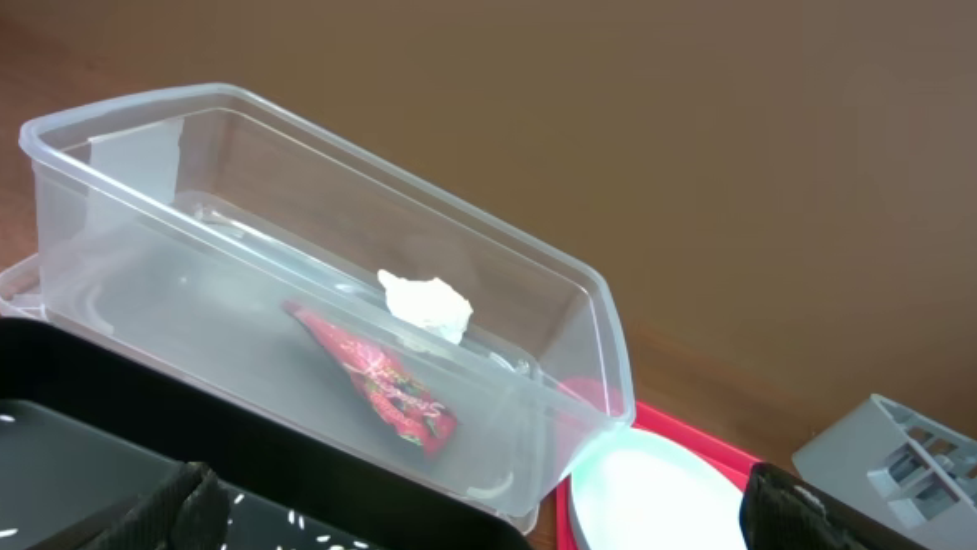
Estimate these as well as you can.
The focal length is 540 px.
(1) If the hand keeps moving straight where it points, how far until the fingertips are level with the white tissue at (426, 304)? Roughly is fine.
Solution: The white tissue at (426, 304): 10 in.
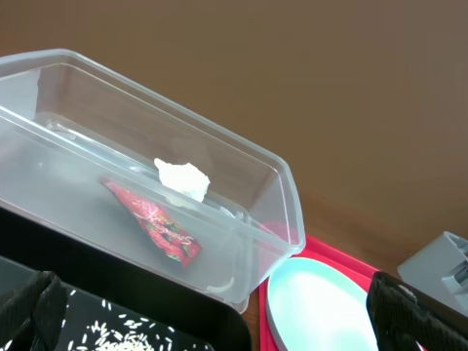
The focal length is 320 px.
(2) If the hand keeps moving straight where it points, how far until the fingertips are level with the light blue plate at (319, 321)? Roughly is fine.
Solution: The light blue plate at (319, 321): 7 in.
